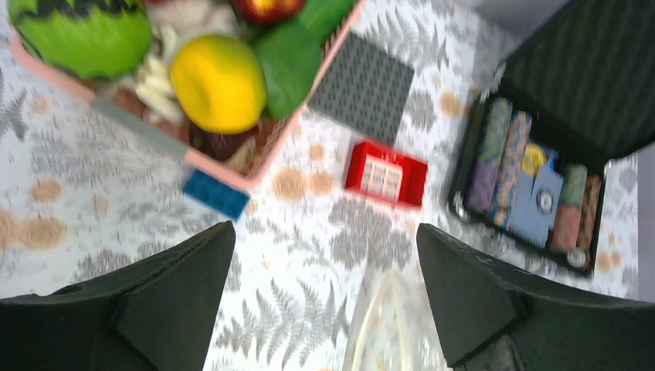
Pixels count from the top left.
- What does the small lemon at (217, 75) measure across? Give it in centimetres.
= 6.9
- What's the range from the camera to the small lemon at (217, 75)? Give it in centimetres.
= 22.7
